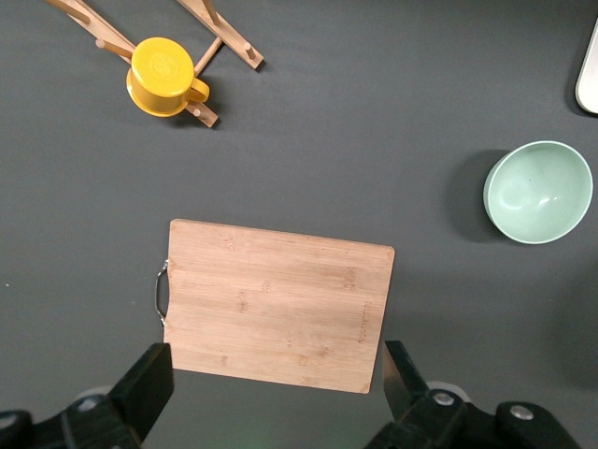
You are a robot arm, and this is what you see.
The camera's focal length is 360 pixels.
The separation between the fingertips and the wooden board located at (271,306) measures 39.1cm.
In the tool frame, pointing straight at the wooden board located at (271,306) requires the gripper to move down.
